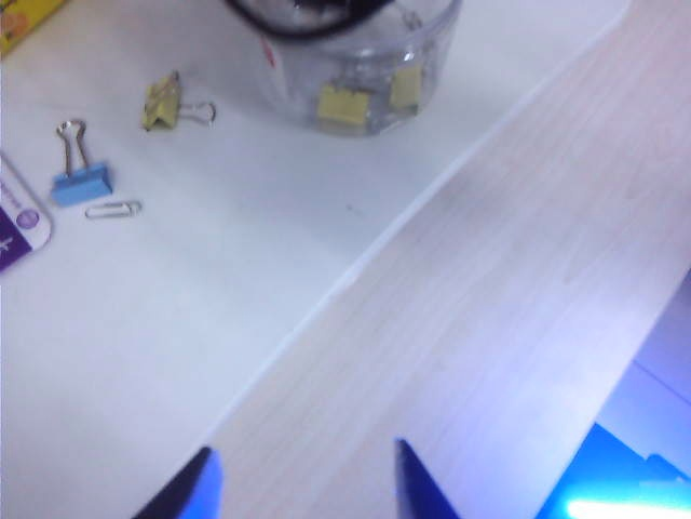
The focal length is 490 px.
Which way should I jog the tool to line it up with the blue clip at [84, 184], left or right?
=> Left
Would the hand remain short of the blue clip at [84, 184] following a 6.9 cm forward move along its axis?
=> Yep
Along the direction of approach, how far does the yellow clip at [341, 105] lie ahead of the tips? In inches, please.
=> 8.3 in
